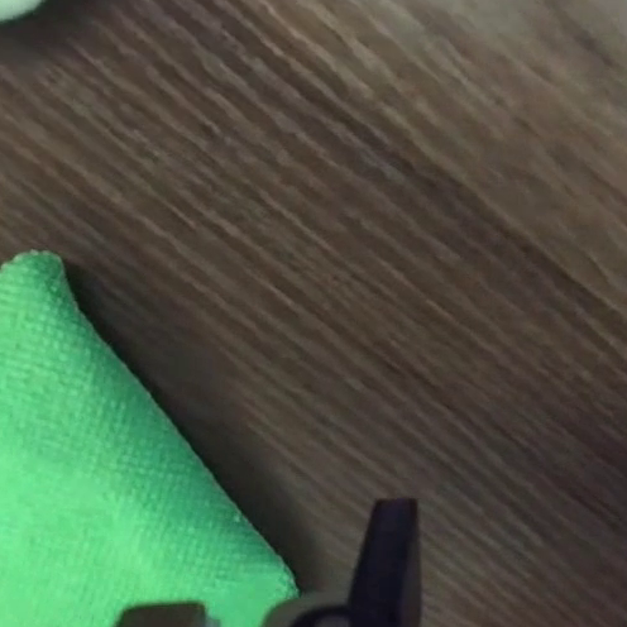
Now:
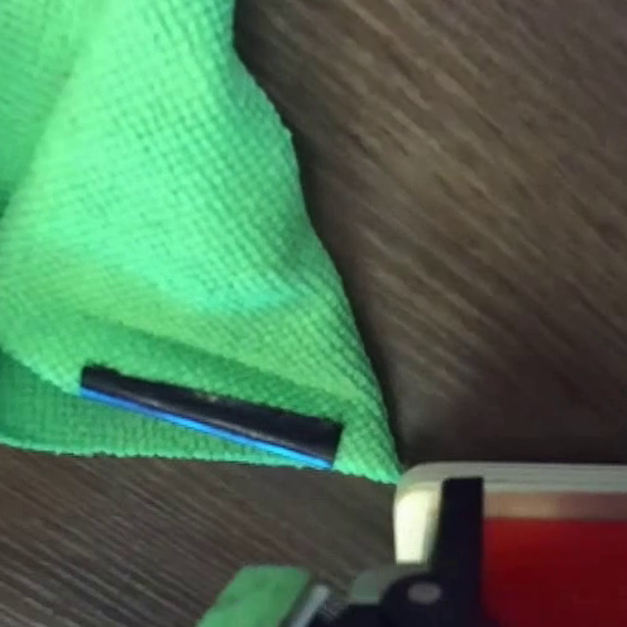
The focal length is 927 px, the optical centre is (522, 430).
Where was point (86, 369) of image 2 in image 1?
out of view
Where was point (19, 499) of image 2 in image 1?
out of view
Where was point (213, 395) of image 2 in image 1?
out of view
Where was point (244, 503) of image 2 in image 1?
out of view
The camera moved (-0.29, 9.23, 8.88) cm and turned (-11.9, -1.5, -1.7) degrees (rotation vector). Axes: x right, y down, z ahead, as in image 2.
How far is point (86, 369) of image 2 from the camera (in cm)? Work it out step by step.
Match in image 1: out of view, so can't triangulate
Estimated depth ≈ 16.9 cm
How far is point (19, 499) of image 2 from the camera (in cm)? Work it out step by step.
Match in image 1: out of view, so can't triangulate
Estimated depth ≈ 20.5 cm
